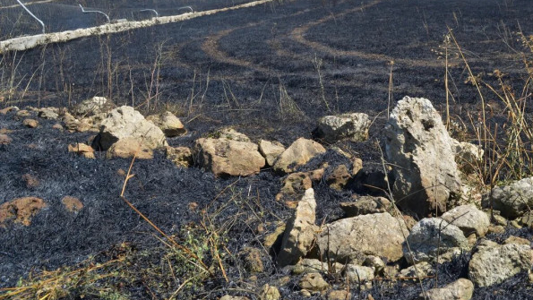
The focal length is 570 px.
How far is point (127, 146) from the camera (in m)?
4.770
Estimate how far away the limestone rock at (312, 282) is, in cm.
283.6
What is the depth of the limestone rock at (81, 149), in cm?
476.6
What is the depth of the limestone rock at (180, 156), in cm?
497.7
